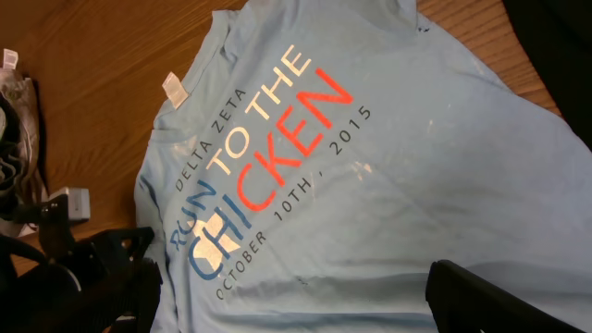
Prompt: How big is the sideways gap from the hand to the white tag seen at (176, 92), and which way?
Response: left 0.165 m

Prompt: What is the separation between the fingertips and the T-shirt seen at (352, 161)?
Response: 0.246 m

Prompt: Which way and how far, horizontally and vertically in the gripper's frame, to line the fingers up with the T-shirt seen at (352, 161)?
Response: right 0.063 m and down 0.061 m

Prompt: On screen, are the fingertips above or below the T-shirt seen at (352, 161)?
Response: below

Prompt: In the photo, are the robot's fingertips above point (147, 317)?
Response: yes

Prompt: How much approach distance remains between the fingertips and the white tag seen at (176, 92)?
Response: 0.346 m

